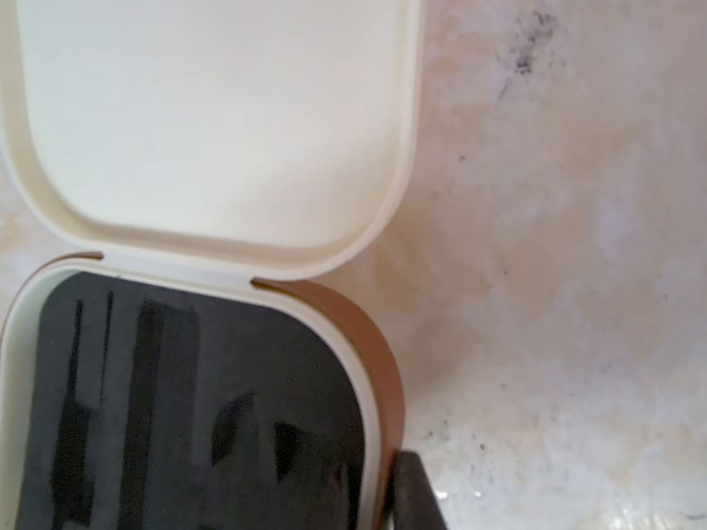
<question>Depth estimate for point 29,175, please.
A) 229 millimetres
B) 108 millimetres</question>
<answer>B</answer>
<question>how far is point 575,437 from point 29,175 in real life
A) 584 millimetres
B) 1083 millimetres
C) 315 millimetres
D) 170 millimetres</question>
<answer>D</answer>
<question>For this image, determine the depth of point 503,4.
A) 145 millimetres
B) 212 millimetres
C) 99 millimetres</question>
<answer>A</answer>
